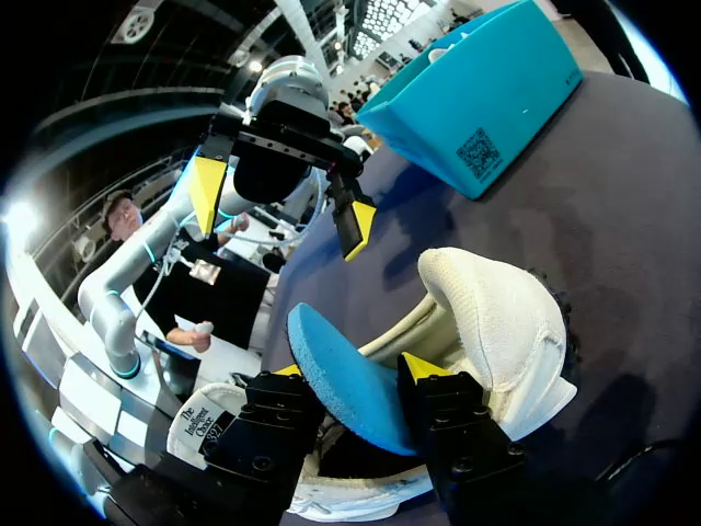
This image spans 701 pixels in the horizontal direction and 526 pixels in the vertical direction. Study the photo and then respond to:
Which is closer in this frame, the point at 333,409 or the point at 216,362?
the point at 333,409

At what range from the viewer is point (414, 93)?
15.5 centimetres

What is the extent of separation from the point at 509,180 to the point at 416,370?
22.1 cm

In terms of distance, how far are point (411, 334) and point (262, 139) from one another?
6.87 inches

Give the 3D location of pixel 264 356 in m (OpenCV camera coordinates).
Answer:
(-0.295, 0.254, 0.591)

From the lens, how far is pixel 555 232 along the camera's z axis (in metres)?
0.137

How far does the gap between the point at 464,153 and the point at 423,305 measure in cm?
17.0

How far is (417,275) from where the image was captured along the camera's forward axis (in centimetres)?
25.6

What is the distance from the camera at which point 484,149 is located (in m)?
0.192

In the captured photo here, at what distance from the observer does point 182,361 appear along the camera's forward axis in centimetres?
189.9

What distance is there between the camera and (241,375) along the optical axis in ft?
5.757

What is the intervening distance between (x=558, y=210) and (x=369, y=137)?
7.674 feet

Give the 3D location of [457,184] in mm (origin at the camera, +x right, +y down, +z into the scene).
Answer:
(105, -97, 237)

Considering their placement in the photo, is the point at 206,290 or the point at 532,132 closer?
the point at 532,132

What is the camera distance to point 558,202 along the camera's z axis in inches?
5.61

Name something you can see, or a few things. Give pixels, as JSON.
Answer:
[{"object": "blue insole", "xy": [338, 389]}]

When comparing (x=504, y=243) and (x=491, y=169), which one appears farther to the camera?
(x=491, y=169)

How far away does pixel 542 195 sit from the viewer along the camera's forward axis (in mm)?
159
